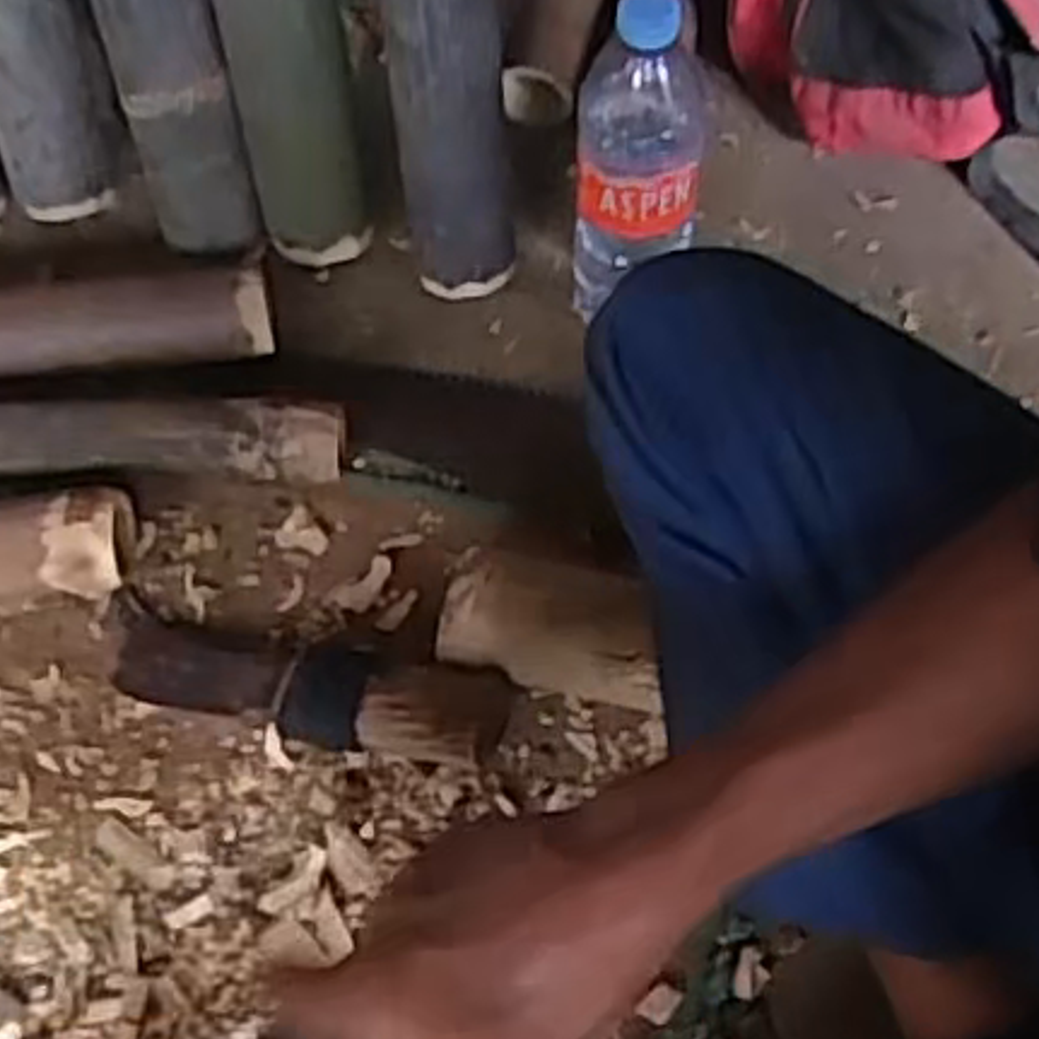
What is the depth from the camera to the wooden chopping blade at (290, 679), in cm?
74.5
